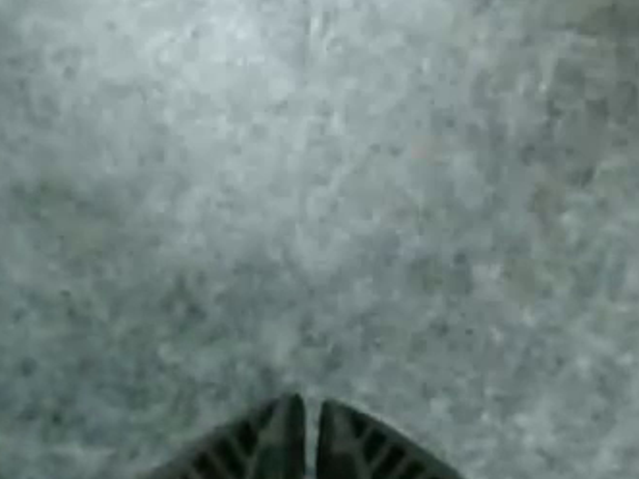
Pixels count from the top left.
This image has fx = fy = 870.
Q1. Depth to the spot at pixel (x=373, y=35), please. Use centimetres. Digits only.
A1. 14.1

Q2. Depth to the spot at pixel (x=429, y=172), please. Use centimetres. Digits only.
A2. 13.7

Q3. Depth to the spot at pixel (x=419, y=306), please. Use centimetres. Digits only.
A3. 13.4

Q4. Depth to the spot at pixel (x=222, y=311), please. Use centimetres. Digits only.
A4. 13.4

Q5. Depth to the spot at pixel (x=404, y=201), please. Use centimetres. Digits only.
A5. 13.7

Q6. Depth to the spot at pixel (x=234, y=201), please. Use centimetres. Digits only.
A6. 13.7

